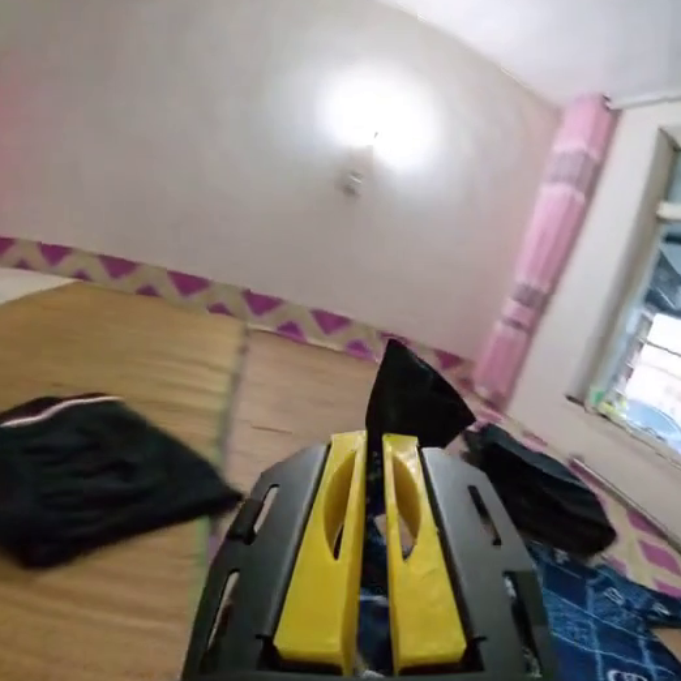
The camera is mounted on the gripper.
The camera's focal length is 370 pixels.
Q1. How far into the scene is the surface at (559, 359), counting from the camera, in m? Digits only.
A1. 2.1

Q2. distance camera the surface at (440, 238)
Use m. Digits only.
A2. 2.4

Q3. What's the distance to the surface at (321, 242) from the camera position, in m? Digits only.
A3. 2.3

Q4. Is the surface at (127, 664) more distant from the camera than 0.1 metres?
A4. yes

